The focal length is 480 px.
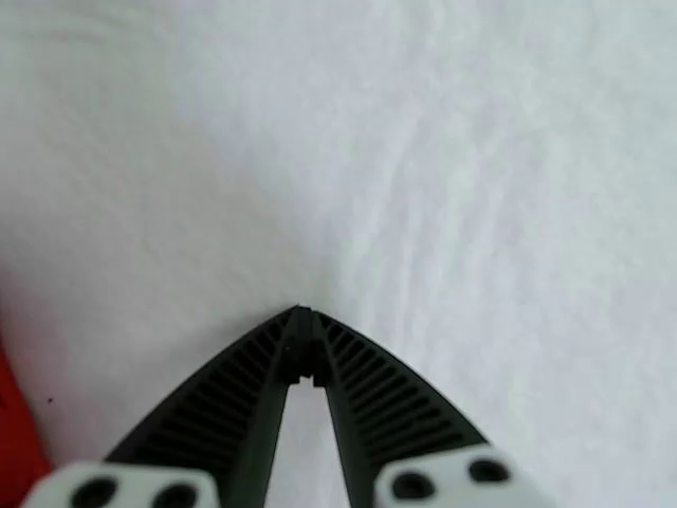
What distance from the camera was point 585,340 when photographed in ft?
0.537

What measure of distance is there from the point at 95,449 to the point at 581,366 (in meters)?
0.165

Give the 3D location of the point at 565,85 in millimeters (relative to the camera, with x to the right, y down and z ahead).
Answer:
(72, -54, 152)

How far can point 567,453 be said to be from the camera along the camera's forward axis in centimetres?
16.9

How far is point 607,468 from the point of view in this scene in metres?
0.170

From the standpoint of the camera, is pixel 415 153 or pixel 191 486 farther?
pixel 415 153

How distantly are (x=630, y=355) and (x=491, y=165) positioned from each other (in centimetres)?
8.2

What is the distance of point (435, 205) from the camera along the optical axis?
15.3 cm

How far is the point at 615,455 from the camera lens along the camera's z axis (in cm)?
17.0

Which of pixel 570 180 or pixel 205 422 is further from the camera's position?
pixel 570 180

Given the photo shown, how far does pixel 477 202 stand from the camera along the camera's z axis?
0.512 ft

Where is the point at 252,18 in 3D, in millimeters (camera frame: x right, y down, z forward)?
(-24, -67, 136)

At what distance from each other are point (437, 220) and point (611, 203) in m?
0.059

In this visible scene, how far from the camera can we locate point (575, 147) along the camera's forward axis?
6.11 inches

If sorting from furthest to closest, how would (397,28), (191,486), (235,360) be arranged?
(397,28), (235,360), (191,486)

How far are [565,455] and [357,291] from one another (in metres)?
0.096

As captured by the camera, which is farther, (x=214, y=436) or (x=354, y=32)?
(x=354, y=32)

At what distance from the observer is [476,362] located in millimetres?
164

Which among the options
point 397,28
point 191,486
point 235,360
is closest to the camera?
point 191,486

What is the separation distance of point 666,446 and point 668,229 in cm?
7.8

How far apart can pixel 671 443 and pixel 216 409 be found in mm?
166

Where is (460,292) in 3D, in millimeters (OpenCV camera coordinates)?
(40, 12, 157)

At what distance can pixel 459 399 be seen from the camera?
16.6 centimetres
